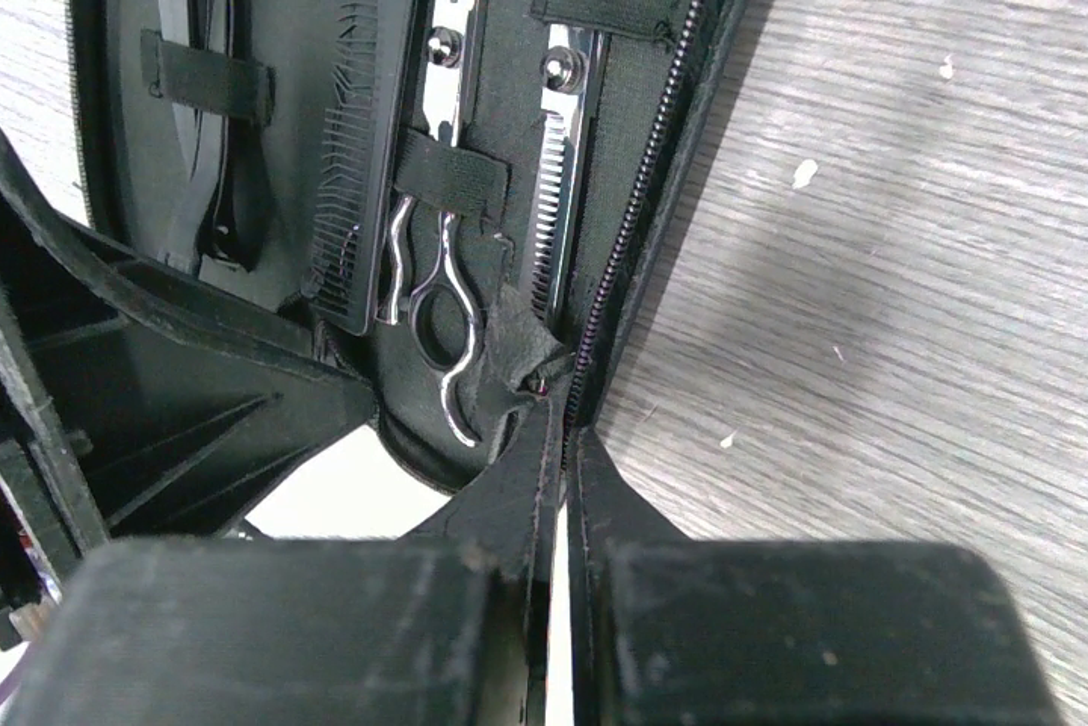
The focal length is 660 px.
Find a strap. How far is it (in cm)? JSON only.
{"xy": [221, 83], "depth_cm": 18.2}
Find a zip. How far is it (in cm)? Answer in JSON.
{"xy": [626, 235], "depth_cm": 14.3}
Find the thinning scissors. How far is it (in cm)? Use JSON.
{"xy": [454, 89], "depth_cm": 15.8}
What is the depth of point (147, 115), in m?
0.202
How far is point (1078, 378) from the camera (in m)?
0.118
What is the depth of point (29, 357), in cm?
11.0
